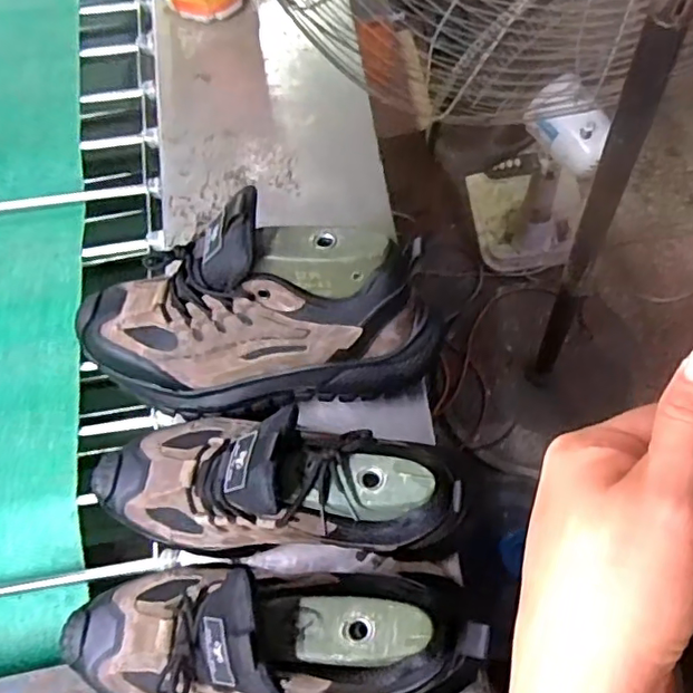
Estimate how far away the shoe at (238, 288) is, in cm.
52.4
